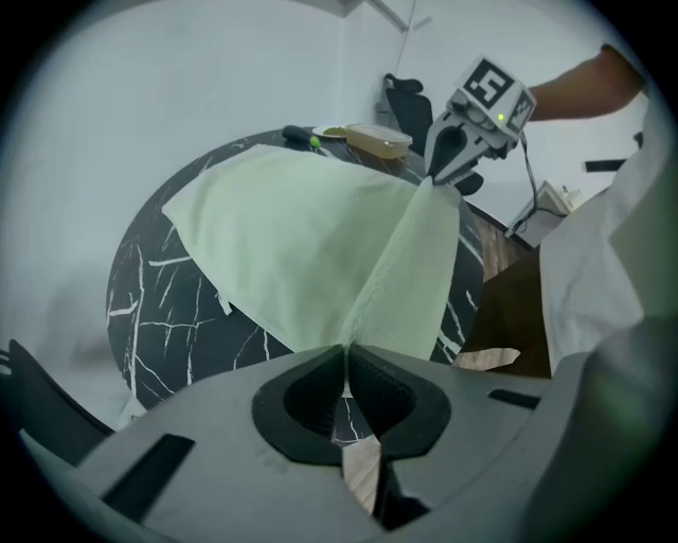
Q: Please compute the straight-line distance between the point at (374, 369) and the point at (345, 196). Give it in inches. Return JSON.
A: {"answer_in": 8.6}
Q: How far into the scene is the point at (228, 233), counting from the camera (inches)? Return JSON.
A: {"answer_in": 7.1}
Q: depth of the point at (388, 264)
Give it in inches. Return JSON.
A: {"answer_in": 6.2}
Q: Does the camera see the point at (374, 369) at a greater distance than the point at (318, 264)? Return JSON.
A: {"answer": false}
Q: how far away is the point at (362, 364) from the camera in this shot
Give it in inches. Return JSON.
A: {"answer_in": 3.4}
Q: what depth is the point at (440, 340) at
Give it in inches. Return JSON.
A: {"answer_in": 5.4}
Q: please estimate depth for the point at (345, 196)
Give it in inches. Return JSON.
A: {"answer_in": 8.8}
